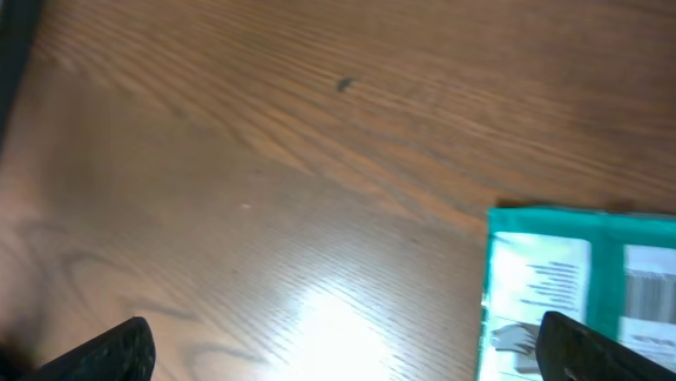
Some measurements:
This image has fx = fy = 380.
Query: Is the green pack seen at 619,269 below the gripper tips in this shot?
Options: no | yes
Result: no
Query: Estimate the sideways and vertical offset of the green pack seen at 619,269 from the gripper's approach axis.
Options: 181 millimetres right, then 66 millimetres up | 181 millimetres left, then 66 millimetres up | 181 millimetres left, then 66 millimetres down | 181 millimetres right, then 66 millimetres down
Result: 181 millimetres right, then 66 millimetres down
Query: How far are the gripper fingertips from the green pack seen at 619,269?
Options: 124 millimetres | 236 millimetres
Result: 236 millimetres
